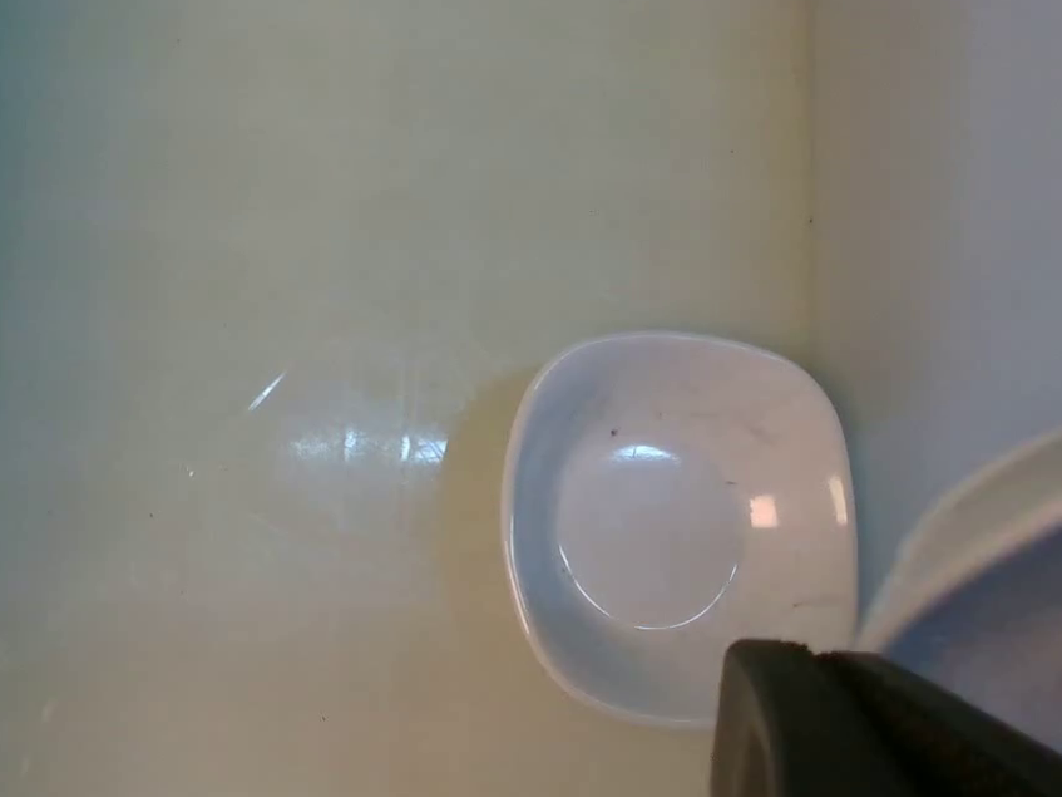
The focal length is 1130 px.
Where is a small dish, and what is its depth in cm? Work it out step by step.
Pixel: (675, 493)
Edges: (678, 334), (678, 726)
Apparent size = 726 - 334 = 392 px
Actual size: about 13.3 cm
Depth = focal length * actual size / apparent size = 1130 * 13.3 / 392 = 38.3 cm
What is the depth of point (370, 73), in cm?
38.2
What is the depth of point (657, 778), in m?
0.377
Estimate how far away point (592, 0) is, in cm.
41.0
